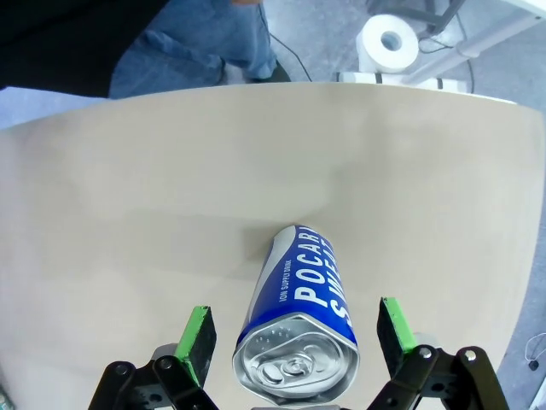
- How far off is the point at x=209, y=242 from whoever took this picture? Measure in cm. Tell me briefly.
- The scene depth at the point at x=209, y=242 is 23.2cm.
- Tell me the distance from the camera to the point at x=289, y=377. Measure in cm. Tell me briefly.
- The point at x=289, y=377 lies at roughly 11.6cm from the camera.
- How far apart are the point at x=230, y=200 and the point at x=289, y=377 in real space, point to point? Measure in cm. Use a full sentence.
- The distance of the point at x=230, y=200 from the point at x=289, y=377 is about 14.1cm.
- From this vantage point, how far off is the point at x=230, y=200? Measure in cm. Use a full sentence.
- In camera coordinates, the point at x=230, y=200 has a depth of 22.7cm.
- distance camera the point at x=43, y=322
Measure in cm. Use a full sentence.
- From the viewpoint of this photo, the point at x=43, y=322 is 26.4cm away.
